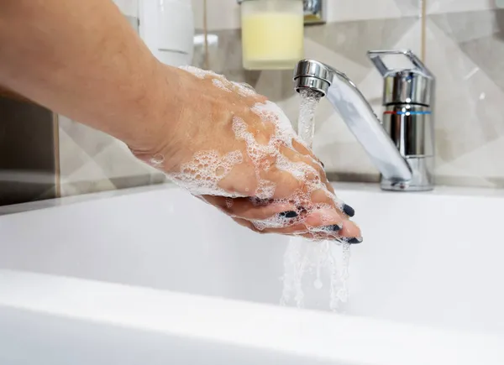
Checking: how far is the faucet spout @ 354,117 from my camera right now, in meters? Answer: 0.736
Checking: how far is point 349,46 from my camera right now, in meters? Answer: 0.861
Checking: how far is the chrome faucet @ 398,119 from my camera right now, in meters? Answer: 0.795
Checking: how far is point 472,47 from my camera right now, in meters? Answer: 0.812
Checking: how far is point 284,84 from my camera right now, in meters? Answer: 0.896
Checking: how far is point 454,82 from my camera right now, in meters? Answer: 0.822
